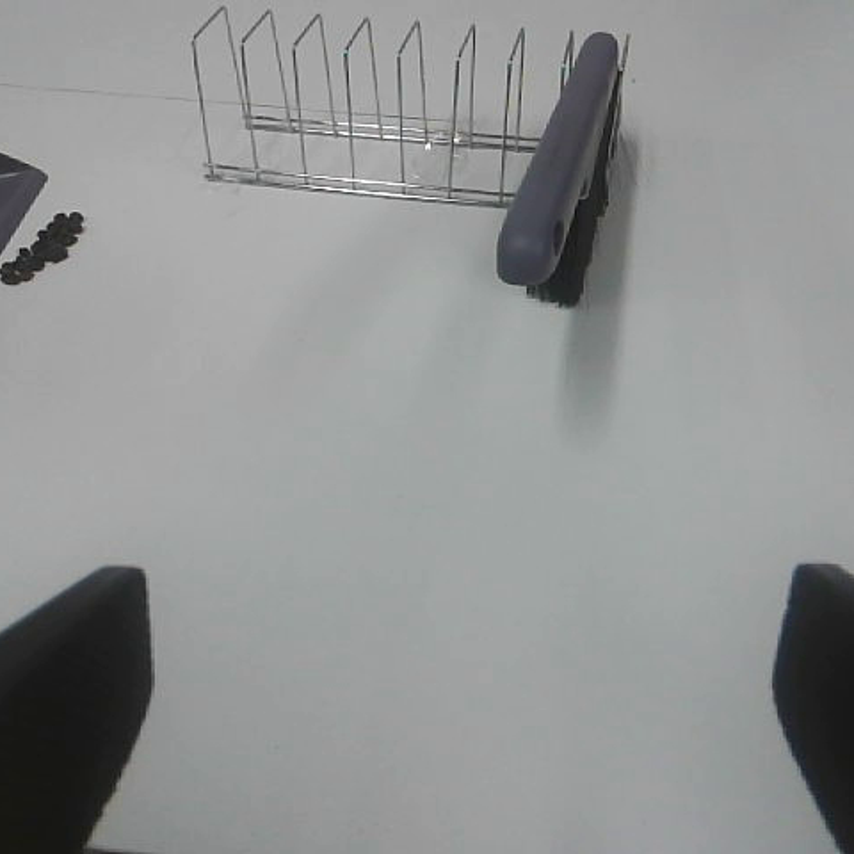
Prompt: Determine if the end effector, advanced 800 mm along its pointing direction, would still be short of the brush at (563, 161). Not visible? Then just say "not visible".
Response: no

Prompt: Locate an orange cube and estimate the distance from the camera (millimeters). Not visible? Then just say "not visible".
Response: not visible

